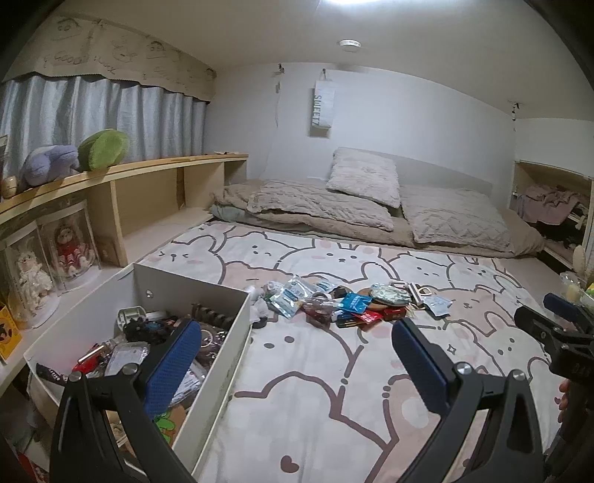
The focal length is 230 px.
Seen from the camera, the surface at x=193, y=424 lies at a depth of 16 centimetres.
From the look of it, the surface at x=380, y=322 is 49 centimetres from the camera.
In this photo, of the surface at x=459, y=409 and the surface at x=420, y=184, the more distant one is the surface at x=420, y=184.
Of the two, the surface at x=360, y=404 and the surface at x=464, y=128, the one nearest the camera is the surface at x=360, y=404.
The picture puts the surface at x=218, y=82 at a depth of 115 centimetres.
